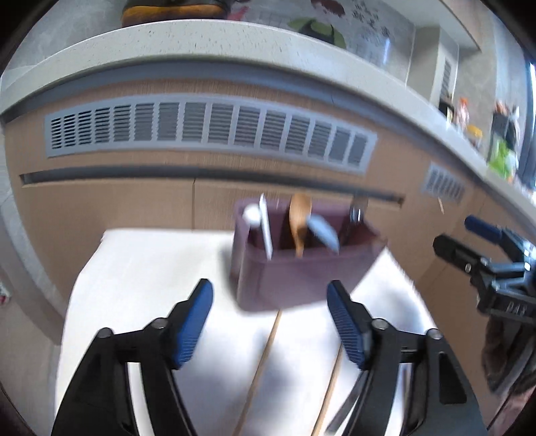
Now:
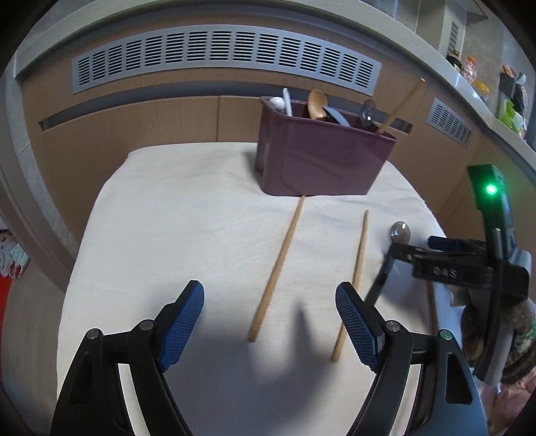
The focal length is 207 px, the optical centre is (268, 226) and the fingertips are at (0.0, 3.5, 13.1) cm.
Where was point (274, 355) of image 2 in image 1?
out of view
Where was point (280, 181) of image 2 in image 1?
[257, 298]
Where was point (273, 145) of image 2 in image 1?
[248, 264]
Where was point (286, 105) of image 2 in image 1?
[263, 220]
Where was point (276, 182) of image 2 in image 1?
[251, 299]
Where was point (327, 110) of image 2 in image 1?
[311, 222]
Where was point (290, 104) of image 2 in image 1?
[267, 219]
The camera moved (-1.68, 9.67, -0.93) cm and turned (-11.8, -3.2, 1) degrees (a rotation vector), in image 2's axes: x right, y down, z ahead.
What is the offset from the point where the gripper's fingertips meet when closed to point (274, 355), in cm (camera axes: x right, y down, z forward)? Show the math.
Match in image 1: out of view, so can't triangulate
Estimated depth ≈ 13.7 cm
Right of the camera ≈ 0.4 cm
Down from the camera ≈ 9.9 cm
Offset = (right, down, depth) - fingertips = (0.4, 9.9, 13.7) - (0.0, 3.5, 13.1) = (0.4, 6.4, 0.6) cm
Between the fingers? no
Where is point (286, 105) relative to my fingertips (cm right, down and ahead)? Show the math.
Match in image 1: (263, 220)
Lens distortion: too large to triangulate
Estimated depth ≈ 22.1 cm
Right of the camera ≈ 2.2 cm
Down from the camera ≈ -14.9 cm
Offset = (right, down, depth) - fingertips = (2.2, -14.9, 22.1) - (0.0, 3.5, 13.1) = (2.2, -18.4, 9.0) cm
Between the fingers? no
